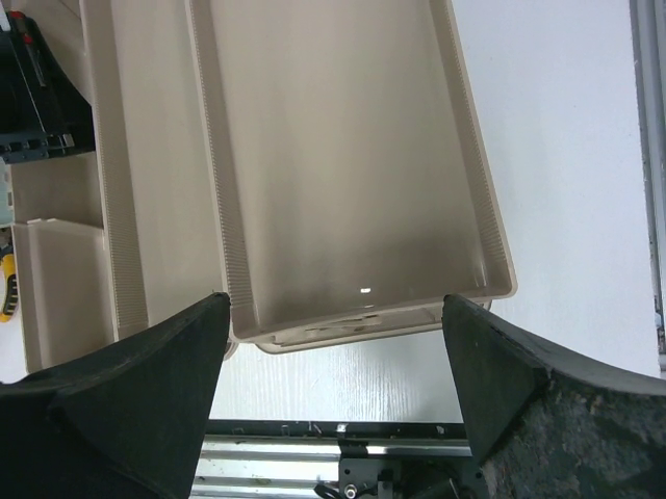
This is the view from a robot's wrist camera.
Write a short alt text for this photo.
Empty beige trays below two dark gripper fingers
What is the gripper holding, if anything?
Nothing that can be seen
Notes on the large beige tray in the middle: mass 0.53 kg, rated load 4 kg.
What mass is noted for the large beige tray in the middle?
Its mass is noted as 0.53 kg.
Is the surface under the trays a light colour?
Yes, the surface is white or pale grey.
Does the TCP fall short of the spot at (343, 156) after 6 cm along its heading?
Yes.
